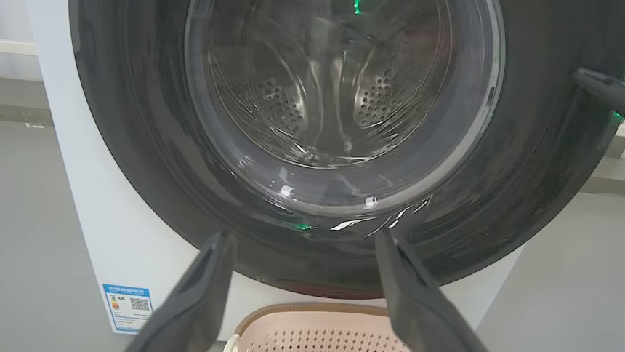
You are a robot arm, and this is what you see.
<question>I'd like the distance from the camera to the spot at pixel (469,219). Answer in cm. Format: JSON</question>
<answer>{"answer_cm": 38.4}</answer>
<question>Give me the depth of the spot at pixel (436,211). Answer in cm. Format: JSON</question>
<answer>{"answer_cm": 39.7}</answer>
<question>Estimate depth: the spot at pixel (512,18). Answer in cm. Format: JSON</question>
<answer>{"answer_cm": 30.5}</answer>
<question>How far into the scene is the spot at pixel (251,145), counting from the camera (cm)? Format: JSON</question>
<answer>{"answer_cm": 42.1}</answer>
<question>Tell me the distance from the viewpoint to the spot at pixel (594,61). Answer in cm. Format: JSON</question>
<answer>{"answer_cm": 28.9}</answer>
